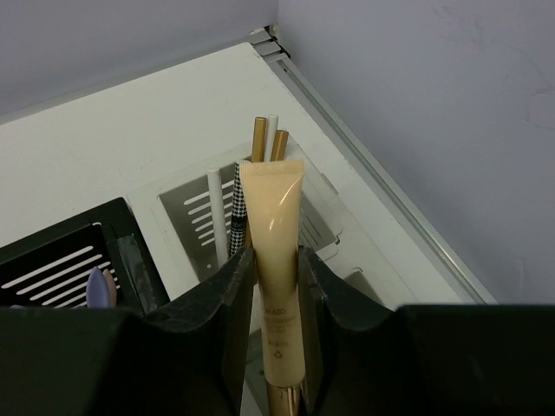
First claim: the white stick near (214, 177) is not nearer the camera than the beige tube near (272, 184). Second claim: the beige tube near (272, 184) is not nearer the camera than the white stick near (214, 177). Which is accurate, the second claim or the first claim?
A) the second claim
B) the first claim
B
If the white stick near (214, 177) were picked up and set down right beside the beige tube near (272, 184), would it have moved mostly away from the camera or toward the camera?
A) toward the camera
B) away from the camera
A
